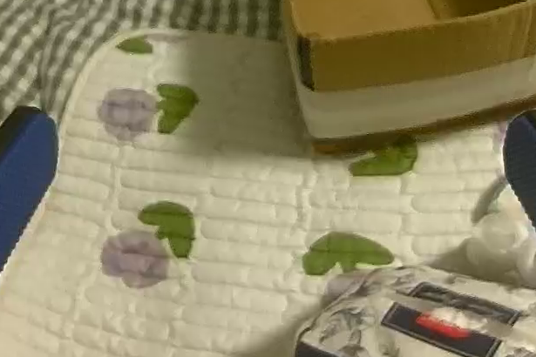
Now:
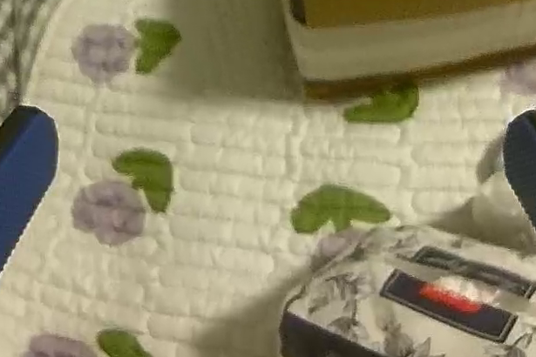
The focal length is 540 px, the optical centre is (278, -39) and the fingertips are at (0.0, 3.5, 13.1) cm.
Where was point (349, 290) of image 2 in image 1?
[355, 321]
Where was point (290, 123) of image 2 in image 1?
[300, 177]
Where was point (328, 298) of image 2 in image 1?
[336, 328]
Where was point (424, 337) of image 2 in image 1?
out of view
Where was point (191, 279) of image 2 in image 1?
[212, 318]
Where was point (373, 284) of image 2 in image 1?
[375, 316]
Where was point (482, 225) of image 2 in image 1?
[475, 263]
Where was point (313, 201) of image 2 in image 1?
[322, 247]
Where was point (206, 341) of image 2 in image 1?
out of view
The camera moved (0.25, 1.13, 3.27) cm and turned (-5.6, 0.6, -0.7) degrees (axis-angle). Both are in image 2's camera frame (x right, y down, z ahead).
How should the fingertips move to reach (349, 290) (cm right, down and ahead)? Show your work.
Same point in image 1: (355, 321)
Lens distortion: too large to triangulate
Estimated depth ≈ 17.6 cm
Right of the camera ≈ 2.7 cm
Down from the camera ≈ 12.5 cm
Offset = (right, down, depth) − fingertips = (2.7, 12.5, 17.6) − (0.0, 3.5, 13.1) = (2.7, 9.0, 4.5) cm
Is that point where the fingertips would close? no
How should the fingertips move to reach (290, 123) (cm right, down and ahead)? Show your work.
Same point in image 1: (300, 177)
Lens distortion: too large to triangulate
Estimated depth ≈ 30.6 cm
Right of the camera ≈ 0.7 cm
Down from the camera ≈ 9.5 cm
Offset = (right, down, depth) − fingertips = (0.7, 9.5, 30.6) − (0.0, 3.5, 13.1) = (0.7, 6.0, 17.5) cm
Is that point where the fingertips would close? no
